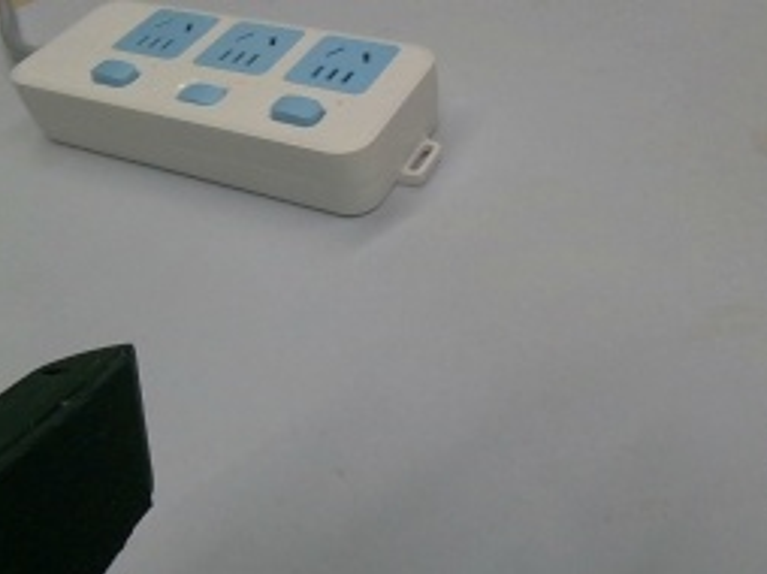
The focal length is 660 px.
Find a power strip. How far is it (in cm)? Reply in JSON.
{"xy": [282, 113], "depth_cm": 22.2}
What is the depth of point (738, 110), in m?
0.25
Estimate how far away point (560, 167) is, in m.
0.24
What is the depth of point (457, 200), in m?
0.23
